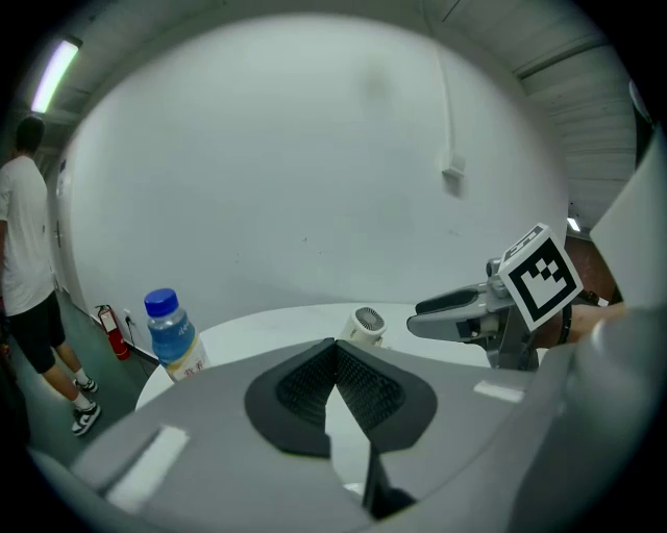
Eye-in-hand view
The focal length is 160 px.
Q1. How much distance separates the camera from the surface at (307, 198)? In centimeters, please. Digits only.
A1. 49

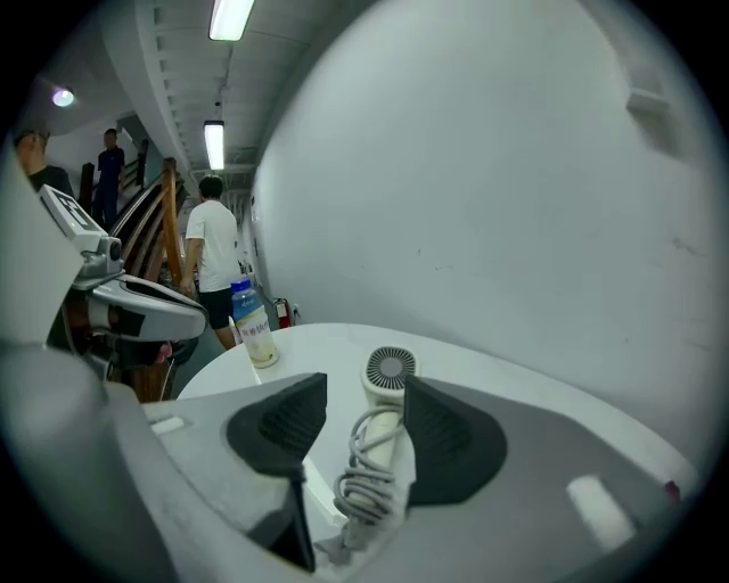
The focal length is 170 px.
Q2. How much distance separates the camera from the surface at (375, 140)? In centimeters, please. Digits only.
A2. 46

